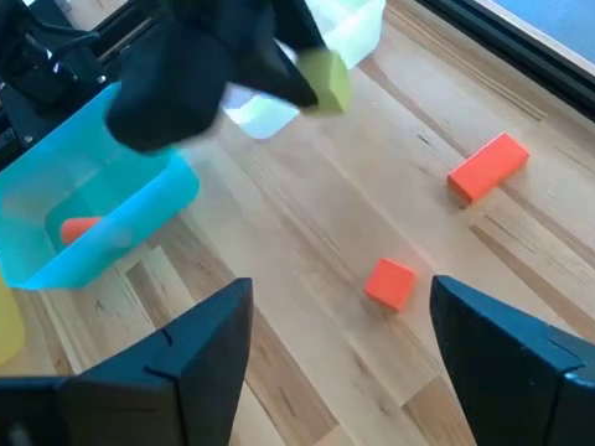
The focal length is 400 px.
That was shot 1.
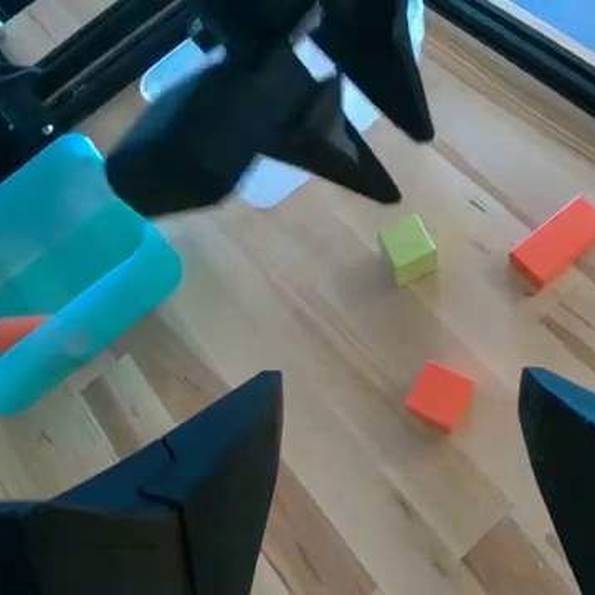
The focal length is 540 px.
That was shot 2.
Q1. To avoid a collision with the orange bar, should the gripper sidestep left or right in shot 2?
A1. Left

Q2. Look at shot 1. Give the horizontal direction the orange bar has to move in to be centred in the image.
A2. Left

